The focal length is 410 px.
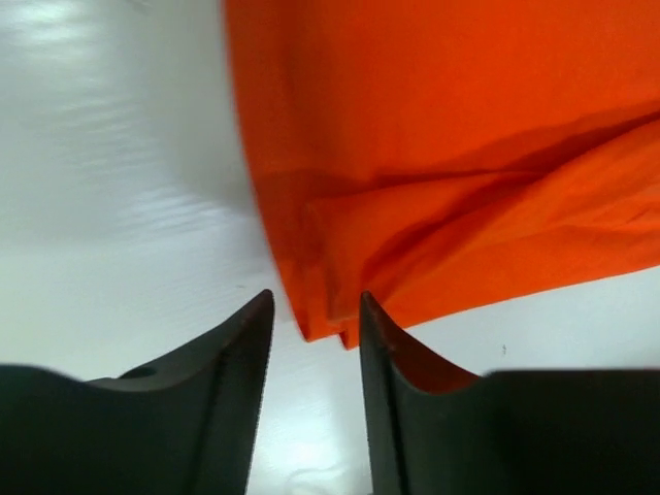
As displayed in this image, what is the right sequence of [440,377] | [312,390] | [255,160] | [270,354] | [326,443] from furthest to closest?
[326,443] → [312,390] → [270,354] → [255,160] → [440,377]

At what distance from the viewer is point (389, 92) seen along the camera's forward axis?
153 mm

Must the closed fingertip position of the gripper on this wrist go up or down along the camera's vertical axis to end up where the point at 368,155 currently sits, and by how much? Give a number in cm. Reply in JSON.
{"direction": "up", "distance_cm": 5.6}

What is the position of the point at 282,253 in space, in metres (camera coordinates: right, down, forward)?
(-0.022, 0.001, 0.184)

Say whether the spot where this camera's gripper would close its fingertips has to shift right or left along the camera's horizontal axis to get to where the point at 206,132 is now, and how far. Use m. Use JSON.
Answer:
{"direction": "left", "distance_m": 0.038}

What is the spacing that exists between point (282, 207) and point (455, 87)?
0.277 ft

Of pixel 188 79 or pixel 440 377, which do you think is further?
pixel 188 79

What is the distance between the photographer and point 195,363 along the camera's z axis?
0.265 ft

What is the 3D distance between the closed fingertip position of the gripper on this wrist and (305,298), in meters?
0.05

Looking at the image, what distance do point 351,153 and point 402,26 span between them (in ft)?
0.16

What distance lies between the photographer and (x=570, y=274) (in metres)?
0.24

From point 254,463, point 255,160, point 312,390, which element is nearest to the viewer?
point 254,463

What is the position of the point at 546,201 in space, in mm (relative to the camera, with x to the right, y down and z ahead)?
(101, -23, 189)

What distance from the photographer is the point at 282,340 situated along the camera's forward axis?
22.0cm

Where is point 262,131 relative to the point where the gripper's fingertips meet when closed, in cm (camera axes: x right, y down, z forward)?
(-1.9, -6.1, 0.0)

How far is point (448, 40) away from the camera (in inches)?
5.78

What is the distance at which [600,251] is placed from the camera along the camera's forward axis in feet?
0.76

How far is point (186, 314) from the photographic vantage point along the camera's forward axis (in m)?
0.19

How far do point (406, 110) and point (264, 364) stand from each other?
0.11 m

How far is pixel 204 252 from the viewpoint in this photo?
0.569 ft

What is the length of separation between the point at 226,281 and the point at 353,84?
0.10 m

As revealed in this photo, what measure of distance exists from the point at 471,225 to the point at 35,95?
0.17 m

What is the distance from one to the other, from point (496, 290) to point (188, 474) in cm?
20.4

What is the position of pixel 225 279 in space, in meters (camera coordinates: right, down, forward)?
(-0.048, 0.013, 0.185)

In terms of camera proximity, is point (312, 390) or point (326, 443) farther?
point (326, 443)

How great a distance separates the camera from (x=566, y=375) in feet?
0.11

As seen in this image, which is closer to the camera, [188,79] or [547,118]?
[188,79]
